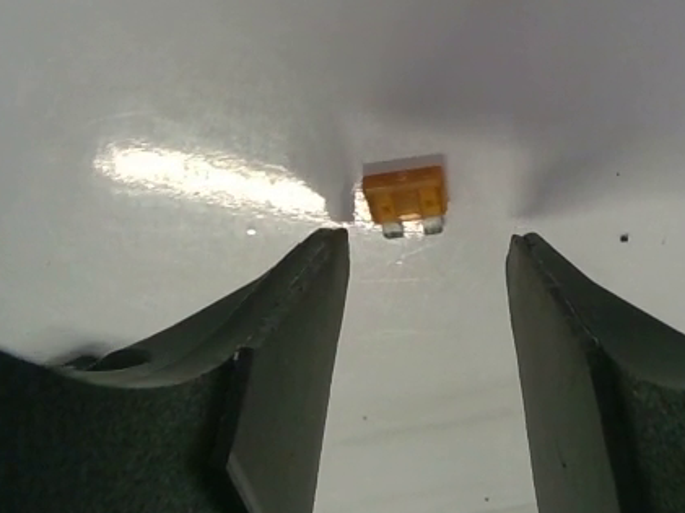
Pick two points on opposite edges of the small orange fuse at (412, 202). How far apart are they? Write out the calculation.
Real span ~ 1.8 cm
Edges: (369, 208), (447, 198)
Span in pixels = sqrt((447 - 369)**2 + (208 - 198)**2) = 79 px
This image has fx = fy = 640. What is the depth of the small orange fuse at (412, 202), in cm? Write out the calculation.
Depth = focal length * real span / span in pixels = 640 * 1.8 / 79 = 14.6 cm
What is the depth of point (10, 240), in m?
0.153
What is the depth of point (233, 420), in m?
0.064
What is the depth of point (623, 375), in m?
0.066
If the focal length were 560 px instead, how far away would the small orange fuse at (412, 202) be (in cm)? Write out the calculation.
Depth = focal length * real span / span in pixels = 560 * 1.8 / 79 = 12.8 cm
